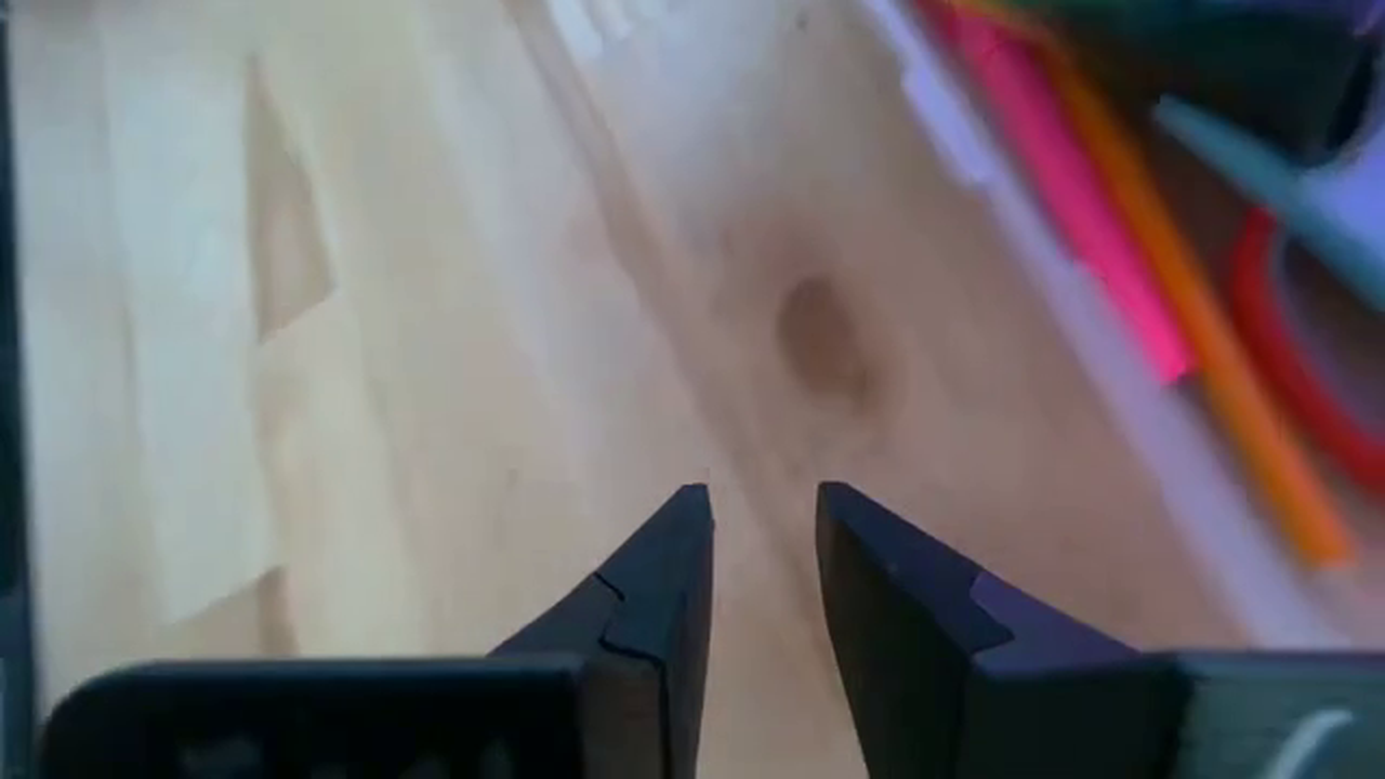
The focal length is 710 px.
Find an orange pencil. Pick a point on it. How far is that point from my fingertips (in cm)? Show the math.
Where the fingertips would meet: at (774, 513), depth ≈ 10.9 cm
Orange pencil: at (1258, 429), depth ≈ 11.5 cm
Ahead = object depth − fingertip depth = 11.5 − 10.9 = 0.6 cm
Right of the fingertips ≈ 8.1 cm
Down from the fingertips ≈ -1.2 cm
Total distance = √(ahead² + right² + down²) = √(0.6² + 8.1² + (-1.2)²) = 8.2 cm
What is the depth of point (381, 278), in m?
0.202
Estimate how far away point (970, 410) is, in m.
0.136
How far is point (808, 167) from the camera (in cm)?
16.2
